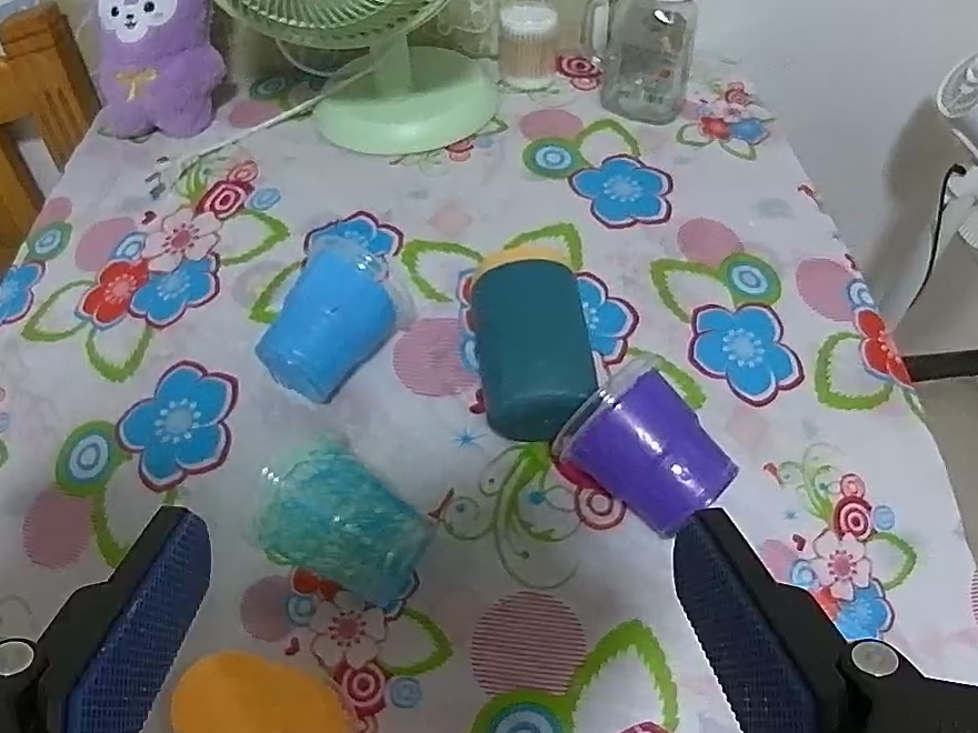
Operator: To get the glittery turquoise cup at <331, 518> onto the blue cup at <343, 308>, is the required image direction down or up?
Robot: Up
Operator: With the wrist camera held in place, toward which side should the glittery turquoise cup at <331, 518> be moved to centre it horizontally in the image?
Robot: Right
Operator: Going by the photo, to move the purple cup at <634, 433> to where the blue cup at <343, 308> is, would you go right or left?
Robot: Left
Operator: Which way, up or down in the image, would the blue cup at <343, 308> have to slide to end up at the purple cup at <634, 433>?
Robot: Down
